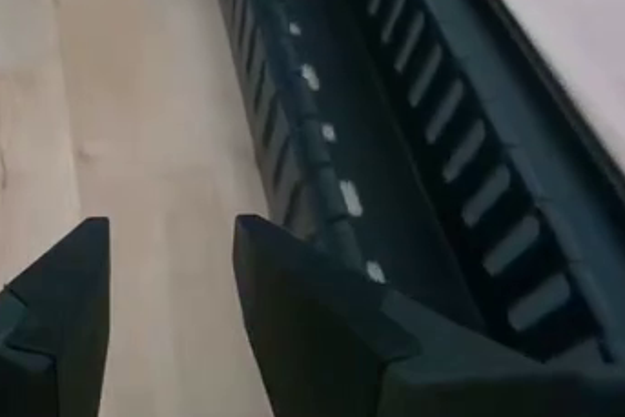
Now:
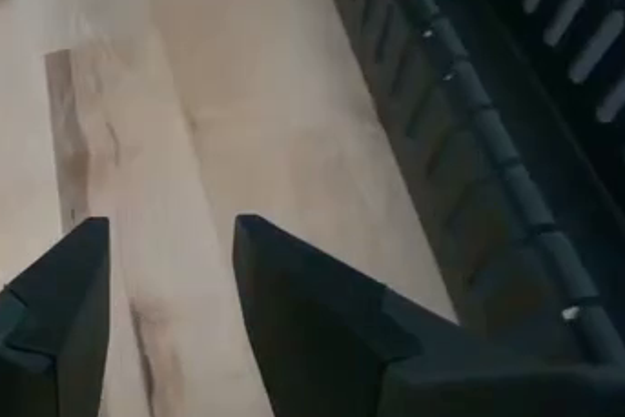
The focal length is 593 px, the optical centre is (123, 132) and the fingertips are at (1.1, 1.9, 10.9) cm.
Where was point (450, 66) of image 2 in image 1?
[300, 124]
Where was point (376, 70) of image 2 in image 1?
[254, 117]
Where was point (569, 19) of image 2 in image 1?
[427, 82]
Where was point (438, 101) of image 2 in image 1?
[291, 154]
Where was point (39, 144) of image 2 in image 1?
out of view
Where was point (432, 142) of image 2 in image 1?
[288, 191]
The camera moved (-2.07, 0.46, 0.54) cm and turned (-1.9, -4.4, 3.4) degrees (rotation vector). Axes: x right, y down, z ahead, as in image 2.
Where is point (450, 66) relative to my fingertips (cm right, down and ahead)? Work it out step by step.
Same point in image 1: (300, 124)
Lens distortion: small
With the camera's turn undone = (300, 124) rotated by (1.9, 4.4, -3.4) degrees = (350, 92)
Disparity in x = 350 - 450 = -100 px
Pixels from centre = 350 - 123 = 227 px
Depth = (focal length · move right - pixels from centre · move ahead) / disparity = (593 · (-2.07) - 227 · 0.54) / (-100) = (-1227.51 - 122.58) / (-100) = -1350.09 / (-100) = 13.5 cm
Right of the camera = (x - centre x) · depth / focal length = (450 - 123) · 13.5 / 593 = 7.4 cm
Down from the camera = (y - centre y) · depth / focal length = (66 - 132) · 13.5 / 593 = -1.5 cm
From the fingertips = (right, down, depth) - fingertips = (7.4, -1.5, 13.5) - (1.1, 1.9, 10.9) = (6.3, -3.4, 2.6) cm
Between the fingers? no
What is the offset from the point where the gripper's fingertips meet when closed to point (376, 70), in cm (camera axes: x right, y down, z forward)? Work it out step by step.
Same point in image 1: (254, 117)
Lens distortion: small
With the camera's turn undone = (254, 117) rotated by (1.9, 4.4, -3.4) degrees = (301, 88)
Disparity in x = 301 - 376 = -75 px
Pixels from centre = 301 - 123 = 178 px
Depth = (focal length · move right - pixels from centre · move ahead) / disparity = (593 · (-2.07) - 178 · 0.54) / (-75) = (-1227.51 - 96.12) / (-75) = -1323.63 / (-75) = 17.6 cm
Right of the camera = (x - centre x) · depth / focal length = (376 - 123) · 17.6 / 593 = 7.5 cm
Down from the camera = (y - centre y) · depth / focal length = (70 - 132) · 17.6 / 593 = -1.8 cm
From the fingertips = (right, down, depth) - fingertips = (7.5, -1.8, 17.6) - (1.1, 1.9, 10.9) = (6.4, -3.7, 6.7) cm
Between the fingers? no
